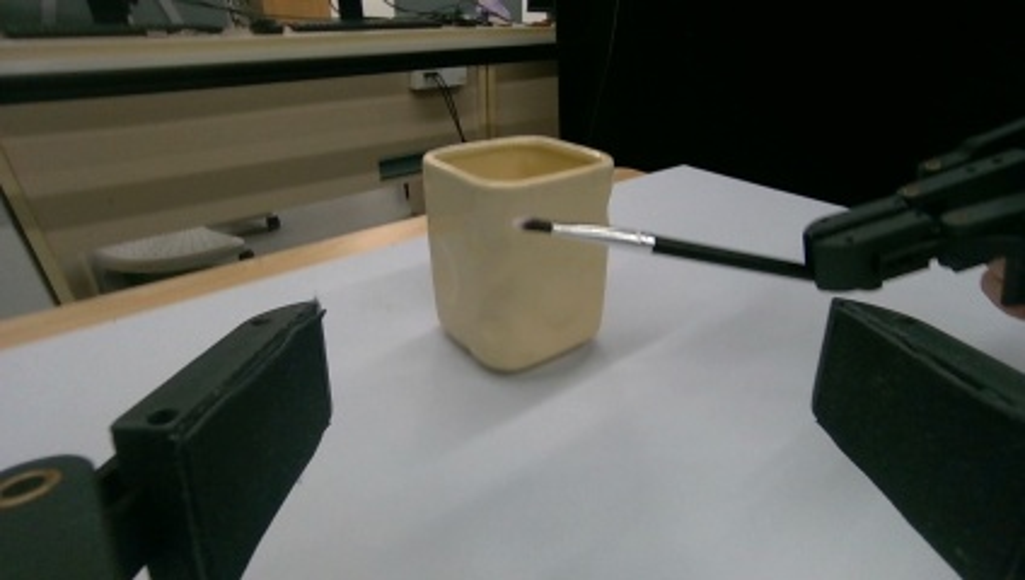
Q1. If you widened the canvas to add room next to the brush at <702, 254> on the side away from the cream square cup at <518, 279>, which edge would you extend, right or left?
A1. right

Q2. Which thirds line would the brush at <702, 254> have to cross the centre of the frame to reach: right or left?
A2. left

